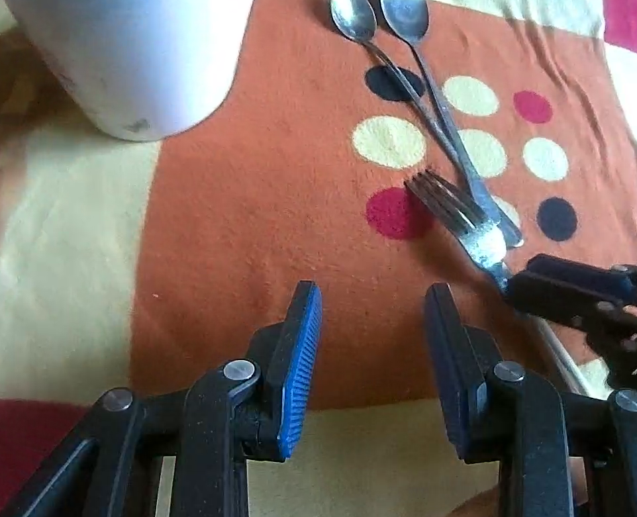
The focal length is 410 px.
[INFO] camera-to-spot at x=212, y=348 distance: 16 cm.
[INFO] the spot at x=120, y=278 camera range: 16 cm.
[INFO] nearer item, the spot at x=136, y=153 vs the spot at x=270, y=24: The spot at x=136, y=153.
